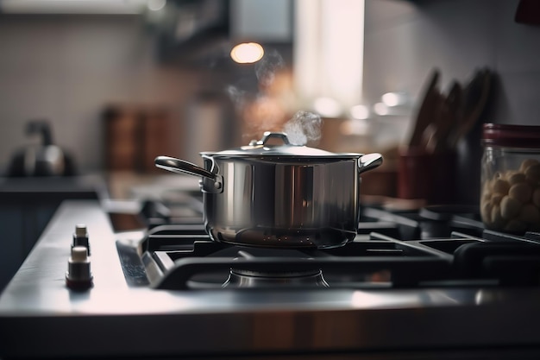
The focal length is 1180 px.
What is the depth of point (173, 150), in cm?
500.1
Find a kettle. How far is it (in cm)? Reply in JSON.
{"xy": [40, 155], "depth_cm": 395.7}
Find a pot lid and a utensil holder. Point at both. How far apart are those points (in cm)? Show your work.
Pot lid: pixel (277, 148), depth ~ 160.3 cm
Utensil holder: pixel (427, 175), depth ~ 230.4 cm
Offset in the image plane ~ 30.0 cm
Depth offset = 230.4 - 160.3 = 70.1 cm
Total distance = sqrt(offset in the image plane**2 + depth offset**2) = sqrt(30.0**2 + 70.1**2) = 76.2 cm
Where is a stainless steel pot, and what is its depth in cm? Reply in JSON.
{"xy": [279, 192], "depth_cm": 155.1}
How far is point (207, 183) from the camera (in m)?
1.619
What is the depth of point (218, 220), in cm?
159.6
